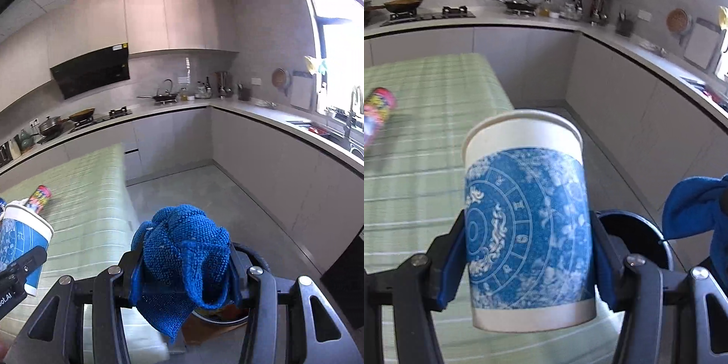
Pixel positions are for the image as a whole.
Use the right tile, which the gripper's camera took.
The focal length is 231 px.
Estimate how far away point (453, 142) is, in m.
0.288
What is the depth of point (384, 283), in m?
0.065
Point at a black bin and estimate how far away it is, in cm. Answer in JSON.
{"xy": [646, 235], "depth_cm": 46.7}
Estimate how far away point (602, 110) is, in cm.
159.1
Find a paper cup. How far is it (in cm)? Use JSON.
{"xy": [527, 224], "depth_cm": 7.8}
